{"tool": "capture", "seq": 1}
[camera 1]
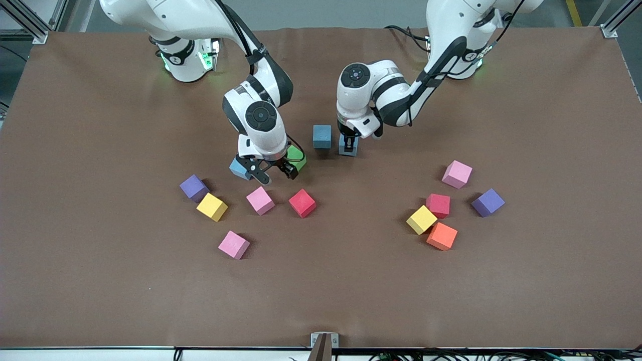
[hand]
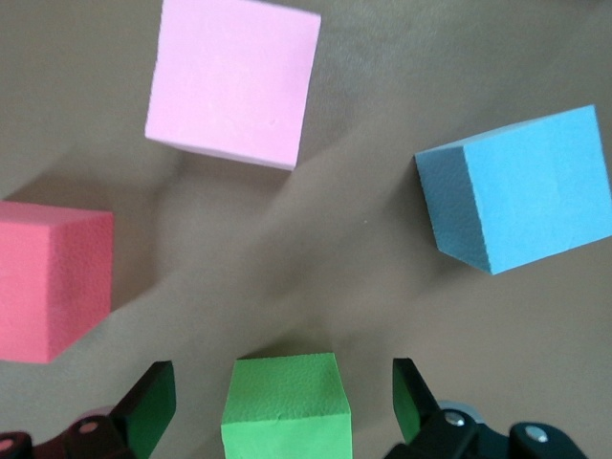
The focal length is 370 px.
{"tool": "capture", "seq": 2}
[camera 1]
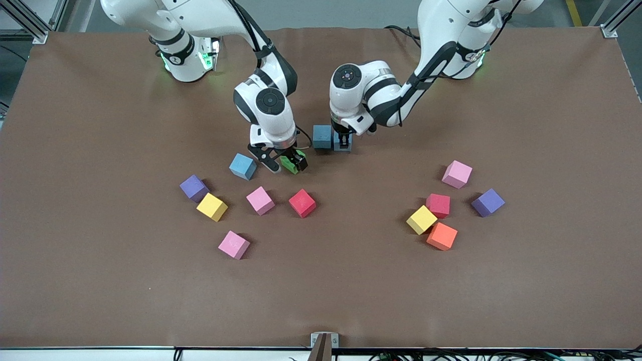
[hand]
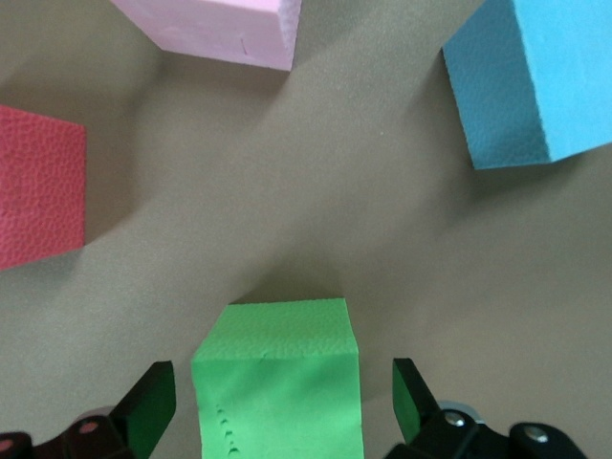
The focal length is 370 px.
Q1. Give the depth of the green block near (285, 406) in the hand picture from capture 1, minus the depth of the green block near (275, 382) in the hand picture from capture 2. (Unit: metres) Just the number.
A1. 0.047

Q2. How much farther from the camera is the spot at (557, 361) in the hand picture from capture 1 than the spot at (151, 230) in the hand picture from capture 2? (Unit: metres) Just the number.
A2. 0.054

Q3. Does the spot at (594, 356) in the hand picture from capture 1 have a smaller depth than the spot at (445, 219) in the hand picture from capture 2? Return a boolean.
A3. false

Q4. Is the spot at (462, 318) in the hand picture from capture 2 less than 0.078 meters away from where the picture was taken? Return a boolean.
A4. false

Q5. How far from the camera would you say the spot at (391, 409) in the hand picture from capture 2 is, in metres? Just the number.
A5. 0.194

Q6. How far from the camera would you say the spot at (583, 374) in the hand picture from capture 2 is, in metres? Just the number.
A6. 0.190

